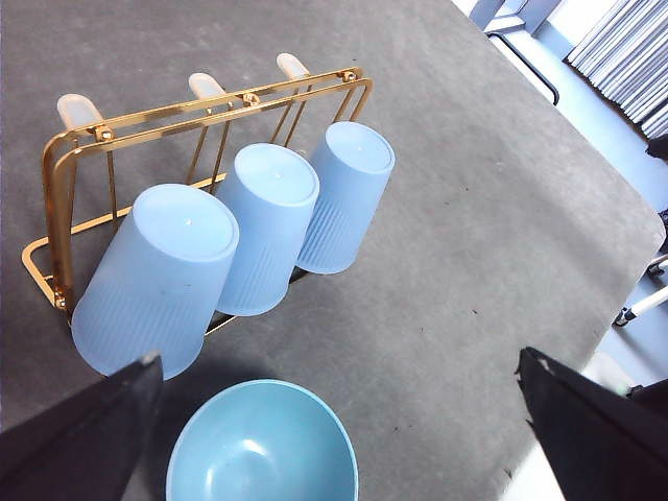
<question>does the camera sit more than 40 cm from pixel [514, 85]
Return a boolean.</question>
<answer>True</answer>
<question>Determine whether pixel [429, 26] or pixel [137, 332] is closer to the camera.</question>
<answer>pixel [137, 332]</answer>
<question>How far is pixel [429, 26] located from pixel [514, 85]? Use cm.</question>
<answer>18.5</answer>
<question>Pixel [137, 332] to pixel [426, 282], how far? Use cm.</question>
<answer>32.0</answer>
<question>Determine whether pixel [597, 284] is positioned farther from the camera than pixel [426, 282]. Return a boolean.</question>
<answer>True</answer>
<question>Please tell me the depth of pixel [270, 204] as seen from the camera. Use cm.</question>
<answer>28.9</answer>
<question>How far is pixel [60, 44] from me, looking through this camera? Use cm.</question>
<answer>47.8</answer>
